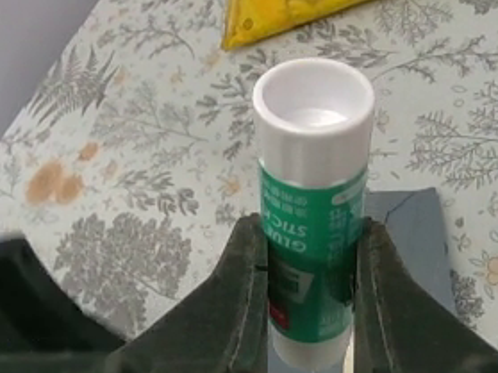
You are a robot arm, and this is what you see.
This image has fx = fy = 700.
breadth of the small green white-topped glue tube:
0.018 m.
